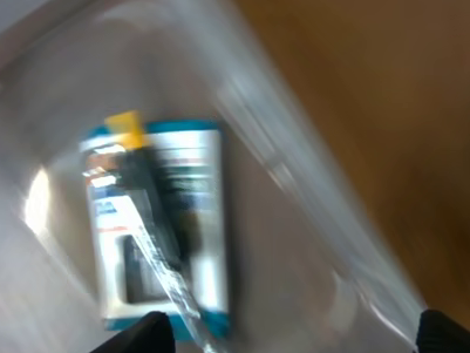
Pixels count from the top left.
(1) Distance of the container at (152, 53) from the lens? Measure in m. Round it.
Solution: 0.27 m
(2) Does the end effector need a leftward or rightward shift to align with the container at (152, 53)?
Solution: left
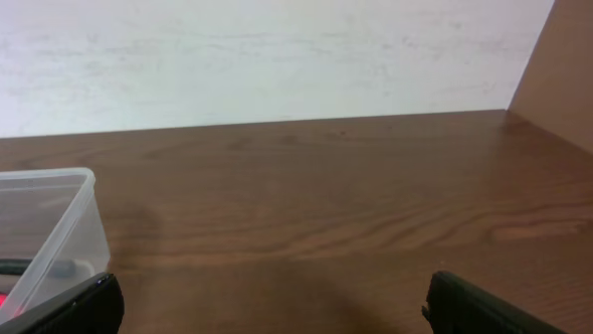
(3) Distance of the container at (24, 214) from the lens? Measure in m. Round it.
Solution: 0.32 m
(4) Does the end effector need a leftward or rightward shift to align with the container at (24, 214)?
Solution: left
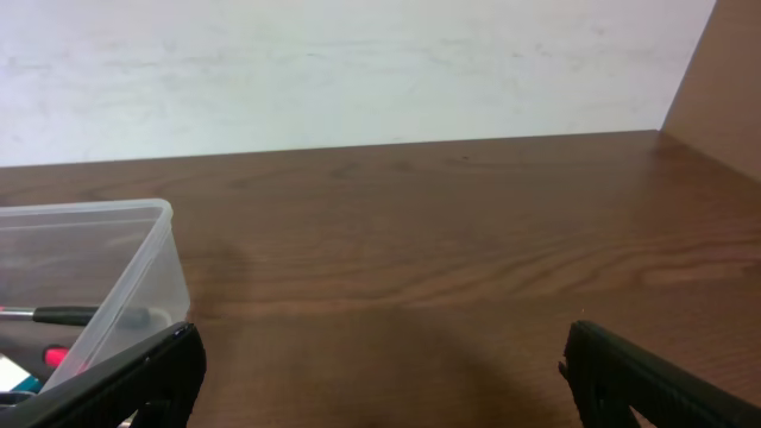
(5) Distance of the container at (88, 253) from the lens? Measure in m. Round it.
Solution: 0.32 m
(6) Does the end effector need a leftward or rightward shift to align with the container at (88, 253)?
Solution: left
